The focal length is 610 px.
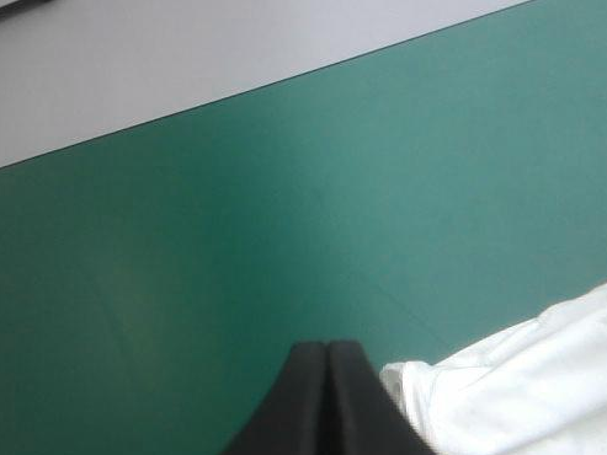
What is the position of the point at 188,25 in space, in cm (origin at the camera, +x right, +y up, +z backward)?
(-35.1, 62.4, -189.1)

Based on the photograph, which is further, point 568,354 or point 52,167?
point 52,167

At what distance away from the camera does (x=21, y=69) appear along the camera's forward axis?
77.85 inches

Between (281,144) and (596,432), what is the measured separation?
13.78 inches

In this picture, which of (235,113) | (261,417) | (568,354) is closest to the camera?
(261,417)

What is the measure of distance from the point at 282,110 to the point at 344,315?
22.4cm

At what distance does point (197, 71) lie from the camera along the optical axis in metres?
1.801

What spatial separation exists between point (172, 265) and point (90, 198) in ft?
0.397

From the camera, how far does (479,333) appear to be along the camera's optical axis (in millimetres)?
449

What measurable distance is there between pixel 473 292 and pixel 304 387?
39.4 centimetres

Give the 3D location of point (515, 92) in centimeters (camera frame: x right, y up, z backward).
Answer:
(19.1, 12.2, -54.6)

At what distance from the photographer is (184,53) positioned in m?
1.845

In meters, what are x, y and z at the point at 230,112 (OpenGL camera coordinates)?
(-0.072, 0.115, -0.608)

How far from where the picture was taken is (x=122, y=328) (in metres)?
0.518

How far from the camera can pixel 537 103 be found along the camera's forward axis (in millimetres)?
535

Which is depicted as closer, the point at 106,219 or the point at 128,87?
the point at 106,219

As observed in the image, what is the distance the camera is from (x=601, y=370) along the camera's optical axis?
0.419 m

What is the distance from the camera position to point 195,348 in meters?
0.495

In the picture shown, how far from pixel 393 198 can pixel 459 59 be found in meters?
0.164

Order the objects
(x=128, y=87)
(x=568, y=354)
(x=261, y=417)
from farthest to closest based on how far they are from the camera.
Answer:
(x=128, y=87)
(x=568, y=354)
(x=261, y=417)

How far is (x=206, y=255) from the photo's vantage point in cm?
53.5

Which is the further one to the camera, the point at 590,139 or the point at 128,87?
the point at 128,87

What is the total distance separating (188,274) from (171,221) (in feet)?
0.195
